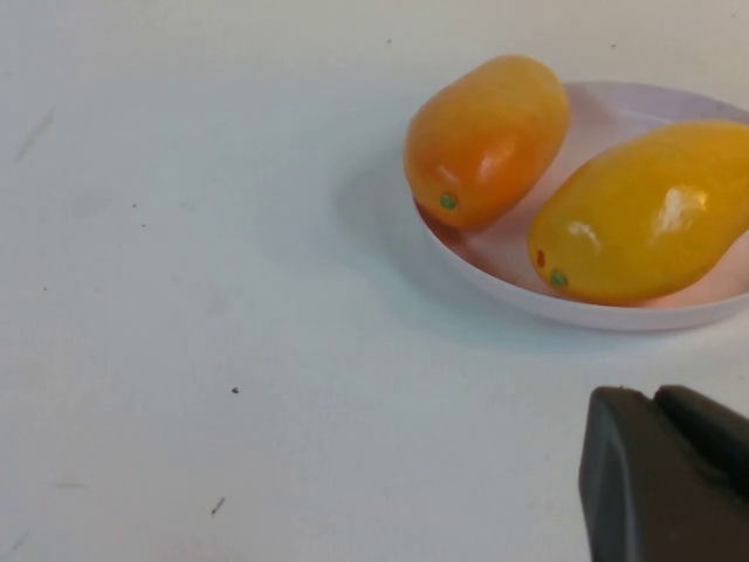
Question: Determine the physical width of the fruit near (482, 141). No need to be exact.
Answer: about 6 centimeters

